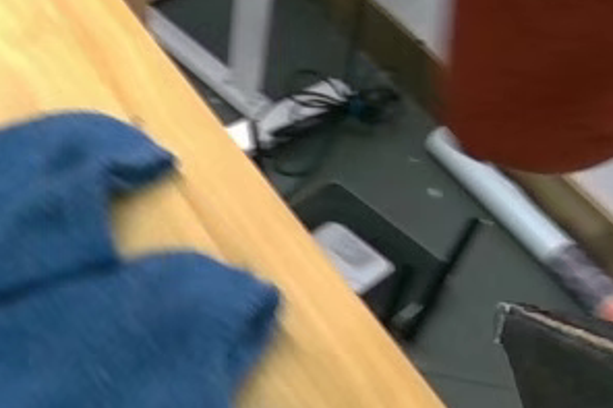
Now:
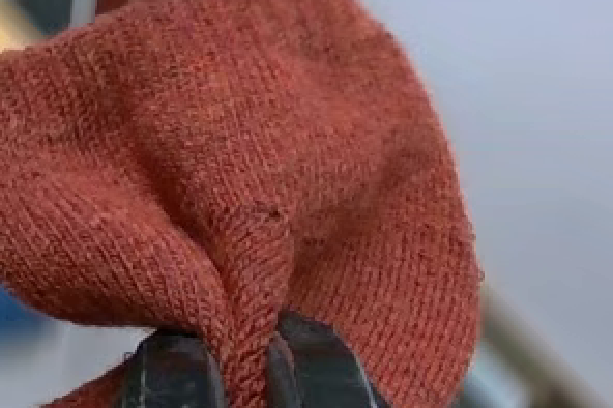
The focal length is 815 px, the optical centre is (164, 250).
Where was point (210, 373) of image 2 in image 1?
on the gripper
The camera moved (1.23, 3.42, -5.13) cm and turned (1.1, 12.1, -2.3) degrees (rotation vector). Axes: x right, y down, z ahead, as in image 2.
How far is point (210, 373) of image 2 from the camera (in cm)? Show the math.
Same point in image 1: it moves with the camera, so can't triangulate
Depth by eye ≈ 8.3 cm
